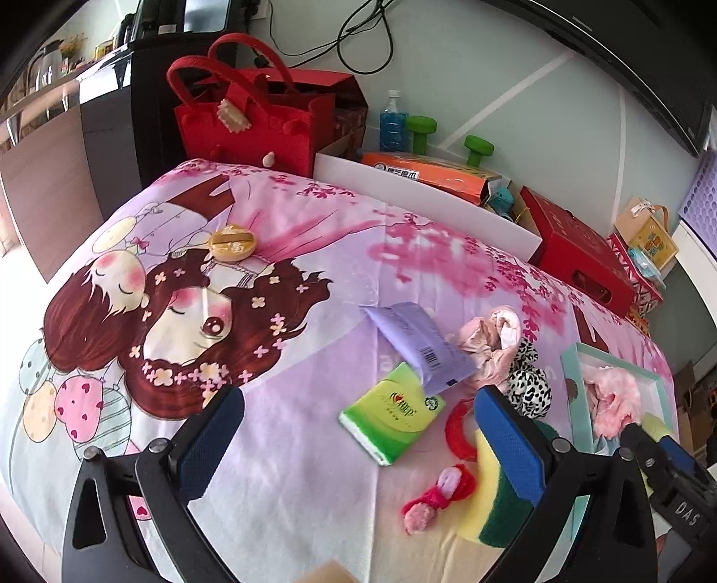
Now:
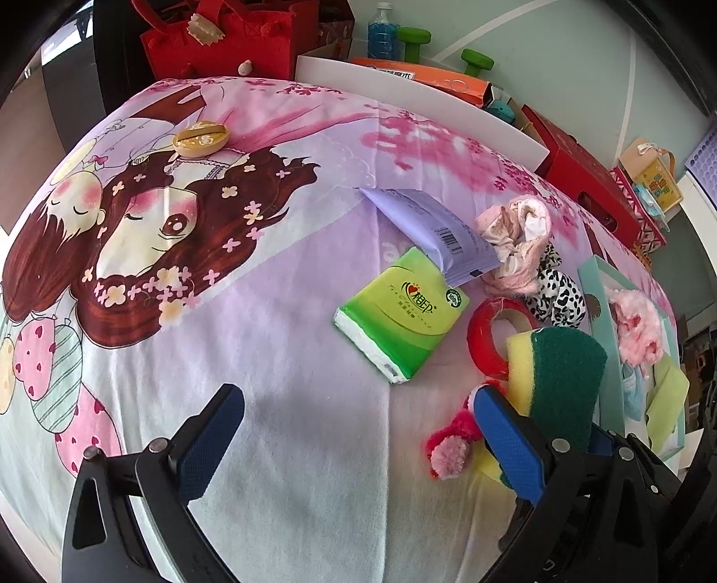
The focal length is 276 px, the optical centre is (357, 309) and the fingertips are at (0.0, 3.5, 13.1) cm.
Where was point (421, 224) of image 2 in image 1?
[409, 343]
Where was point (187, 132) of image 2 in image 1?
[221, 236]
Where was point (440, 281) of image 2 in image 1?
[421, 391]
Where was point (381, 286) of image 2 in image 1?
[374, 396]
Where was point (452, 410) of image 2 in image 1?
[427, 485]
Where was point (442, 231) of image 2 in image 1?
[425, 351]
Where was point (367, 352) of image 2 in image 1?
[363, 443]
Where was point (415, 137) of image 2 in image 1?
[416, 245]
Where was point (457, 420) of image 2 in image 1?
[427, 493]
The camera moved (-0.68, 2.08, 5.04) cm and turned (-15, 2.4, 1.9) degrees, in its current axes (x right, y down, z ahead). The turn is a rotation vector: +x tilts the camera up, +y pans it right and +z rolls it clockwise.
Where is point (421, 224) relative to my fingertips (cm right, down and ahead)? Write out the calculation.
Same point in image 1: (409, 343)
Lens distortion: too large to triangulate
Depth by eye ≈ 14.9 cm
Right of the camera ≈ 3.6 cm
Down from the camera ≈ -4.8 cm
From the fingertips = (right, down, depth) - fingertips = (3.6, -4.8, 14.9) - (0.0, 3.5, 13.1) = (3.6, -8.3, 1.8) cm
Is that point where the fingertips would close? no
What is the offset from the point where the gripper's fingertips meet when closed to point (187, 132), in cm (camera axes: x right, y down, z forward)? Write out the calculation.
Same point in image 1: (221, 236)
Lens distortion: too large to triangulate
Depth by eye ≈ 16.7 cm
Right of the camera ≈ -14.5 cm
Down from the camera ≈ -15.1 cm
From the fingertips = (right, down, depth) - fingertips = (-14.5, -15.1, 16.7) - (0.0, 3.5, 13.1) = (-14.5, -18.6, 3.6) cm
Is that point where the fingertips would close? no
